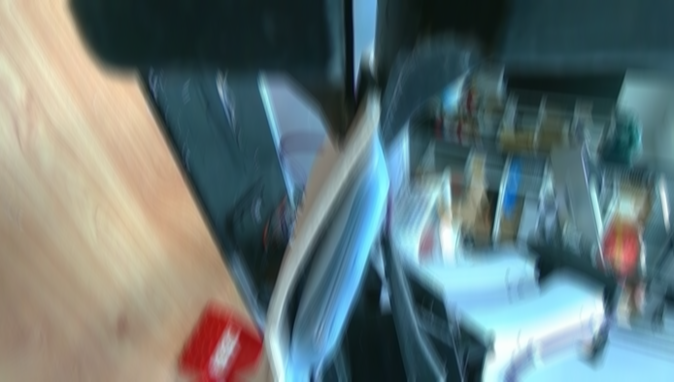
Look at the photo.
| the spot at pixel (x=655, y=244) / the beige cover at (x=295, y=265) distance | 5243 mm. |
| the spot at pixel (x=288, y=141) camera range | 506 mm. |
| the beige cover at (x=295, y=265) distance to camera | 113 mm. |
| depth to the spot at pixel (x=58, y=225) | 276 mm. |
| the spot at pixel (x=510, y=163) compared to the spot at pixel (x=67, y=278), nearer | The spot at pixel (x=67, y=278). |
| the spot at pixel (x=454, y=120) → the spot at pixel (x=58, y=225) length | 4763 mm. |
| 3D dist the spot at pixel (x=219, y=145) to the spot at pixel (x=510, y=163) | 4420 mm. |
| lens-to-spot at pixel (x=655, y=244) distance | 4171 mm. |
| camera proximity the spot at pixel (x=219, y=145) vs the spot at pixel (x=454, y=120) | The spot at pixel (x=219, y=145). |
